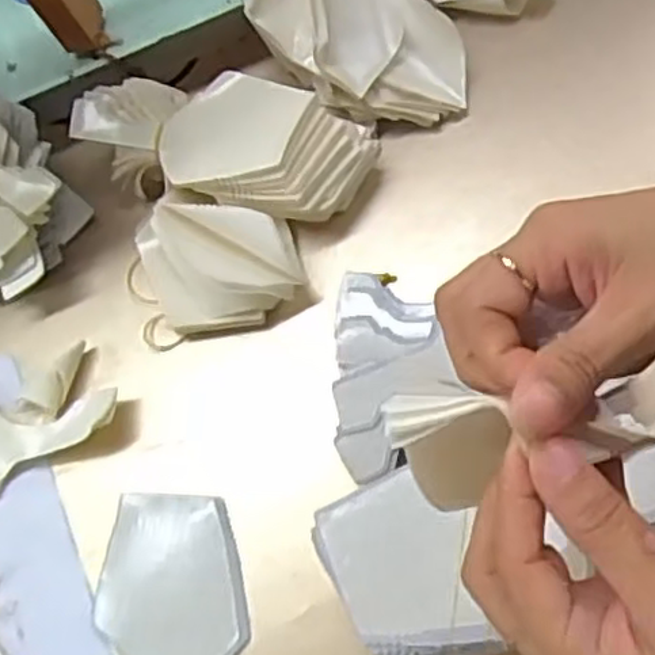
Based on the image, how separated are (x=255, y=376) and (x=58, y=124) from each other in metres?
0.268

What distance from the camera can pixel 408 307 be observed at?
603 mm

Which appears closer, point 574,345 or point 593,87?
point 574,345

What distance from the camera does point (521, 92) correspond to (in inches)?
25.78

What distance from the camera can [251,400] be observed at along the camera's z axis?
616 mm

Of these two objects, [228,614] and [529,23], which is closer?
[228,614]

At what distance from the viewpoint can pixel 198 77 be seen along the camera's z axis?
711 mm

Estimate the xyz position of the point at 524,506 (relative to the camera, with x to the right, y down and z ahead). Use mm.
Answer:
(60, 53, 261)

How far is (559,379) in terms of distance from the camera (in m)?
0.258

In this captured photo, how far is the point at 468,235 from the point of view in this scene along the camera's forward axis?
24.08 inches

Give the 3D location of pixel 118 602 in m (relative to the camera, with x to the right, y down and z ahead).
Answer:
(-0.119, 0.159, 0.569)

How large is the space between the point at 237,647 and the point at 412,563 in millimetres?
147

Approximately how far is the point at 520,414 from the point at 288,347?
377 mm

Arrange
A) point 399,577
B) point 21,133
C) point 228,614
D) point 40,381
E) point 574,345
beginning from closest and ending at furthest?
point 574,345 → point 399,577 → point 228,614 → point 40,381 → point 21,133

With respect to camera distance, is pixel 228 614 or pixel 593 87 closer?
pixel 228 614

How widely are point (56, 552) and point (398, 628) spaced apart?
254 mm

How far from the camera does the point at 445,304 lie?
0.299 m

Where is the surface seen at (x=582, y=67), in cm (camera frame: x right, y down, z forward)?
(21.1, -21.5, 65.4)

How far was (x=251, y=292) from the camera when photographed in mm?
596

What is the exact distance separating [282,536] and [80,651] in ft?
0.441

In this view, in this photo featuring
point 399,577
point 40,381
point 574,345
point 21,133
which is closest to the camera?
point 574,345

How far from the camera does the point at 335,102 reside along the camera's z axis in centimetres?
63.8

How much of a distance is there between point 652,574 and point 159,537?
38.9 cm
